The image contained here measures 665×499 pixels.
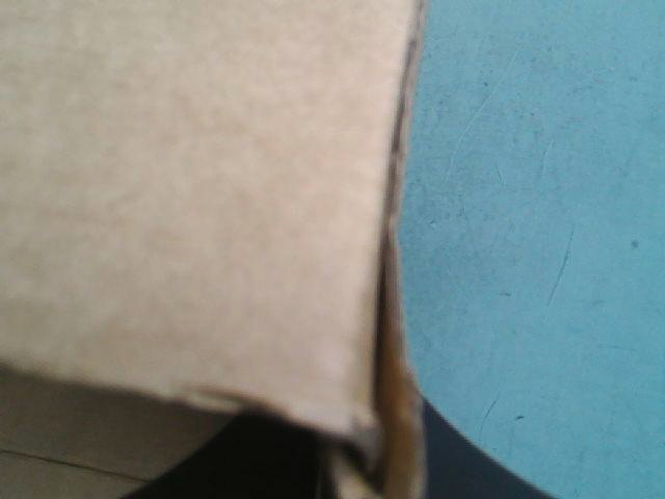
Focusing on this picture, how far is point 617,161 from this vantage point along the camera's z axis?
283 millimetres

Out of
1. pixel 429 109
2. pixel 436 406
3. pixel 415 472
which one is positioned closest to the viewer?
pixel 415 472

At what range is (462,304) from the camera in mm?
252

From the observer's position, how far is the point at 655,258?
0.869 feet

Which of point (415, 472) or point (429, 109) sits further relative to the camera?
point (429, 109)

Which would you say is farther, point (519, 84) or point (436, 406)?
point (519, 84)

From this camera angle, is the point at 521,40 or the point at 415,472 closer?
the point at 415,472

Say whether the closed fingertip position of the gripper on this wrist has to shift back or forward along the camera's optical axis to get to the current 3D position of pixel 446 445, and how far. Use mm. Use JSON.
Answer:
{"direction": "back", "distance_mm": 49}

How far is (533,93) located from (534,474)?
0.20 m

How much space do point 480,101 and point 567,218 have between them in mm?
81

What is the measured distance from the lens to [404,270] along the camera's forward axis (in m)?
0.26

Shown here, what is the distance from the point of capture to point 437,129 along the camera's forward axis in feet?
0.94

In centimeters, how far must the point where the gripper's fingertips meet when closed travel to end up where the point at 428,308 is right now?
13.7

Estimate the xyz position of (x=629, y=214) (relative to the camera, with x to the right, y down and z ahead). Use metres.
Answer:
(0.157, -0.006, 0.273)

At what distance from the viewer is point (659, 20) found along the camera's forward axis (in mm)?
318

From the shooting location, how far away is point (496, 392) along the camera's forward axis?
9.39 inches

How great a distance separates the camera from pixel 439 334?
0.25 m

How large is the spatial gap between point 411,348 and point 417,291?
0.092 ft

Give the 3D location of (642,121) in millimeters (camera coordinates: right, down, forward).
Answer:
(176, -59, 293)

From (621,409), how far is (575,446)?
29 millimetres

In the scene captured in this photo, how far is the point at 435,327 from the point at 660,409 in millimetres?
108

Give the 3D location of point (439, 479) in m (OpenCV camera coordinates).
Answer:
(0.013, 0.031, 0.064)

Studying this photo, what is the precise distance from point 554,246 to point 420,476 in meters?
0.23

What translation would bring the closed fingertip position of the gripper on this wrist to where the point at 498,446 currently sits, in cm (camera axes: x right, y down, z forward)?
(7.3, 6.6, 10.8)

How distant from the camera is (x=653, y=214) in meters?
0.27

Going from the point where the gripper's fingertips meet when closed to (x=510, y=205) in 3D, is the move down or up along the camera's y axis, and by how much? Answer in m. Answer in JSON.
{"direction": "up", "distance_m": 0.043}

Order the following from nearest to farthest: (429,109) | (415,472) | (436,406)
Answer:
(415,472) < (436,406) < (429,109)
